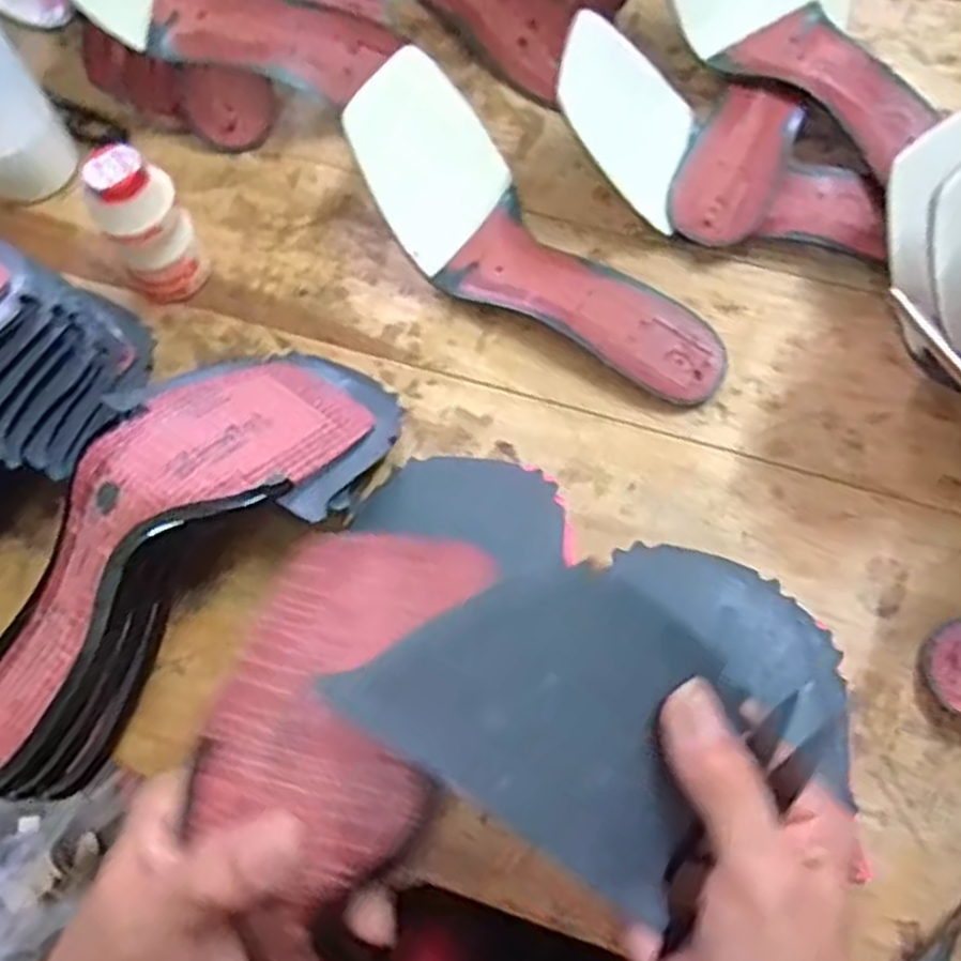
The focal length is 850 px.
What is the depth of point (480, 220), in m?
0.441
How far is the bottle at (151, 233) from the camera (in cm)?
45.6
